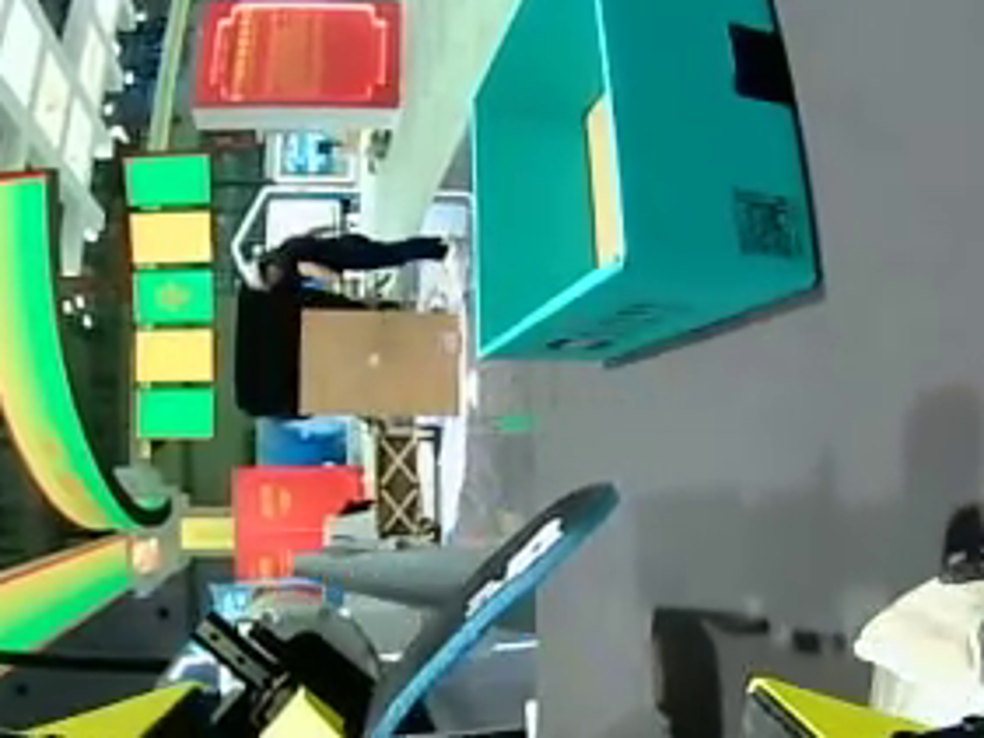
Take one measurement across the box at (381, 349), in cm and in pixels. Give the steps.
True span ≈ 71.6 cm
Edges: (381, 313), (381, 414)
Span in pixels = 414 - 313 = 101 px
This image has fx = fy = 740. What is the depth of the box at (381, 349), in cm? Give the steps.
Depth = focal length × true span / span in pixels = 740 × 71.6 / 101 = 524.6 cm
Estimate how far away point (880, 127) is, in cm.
35.9
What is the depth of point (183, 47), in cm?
715.9
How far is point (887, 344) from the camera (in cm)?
37.1
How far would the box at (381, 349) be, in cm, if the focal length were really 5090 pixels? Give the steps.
Depth = focal length × true span / span in pixels = 5090 × 71.6 / 101 = 3608.4 cm
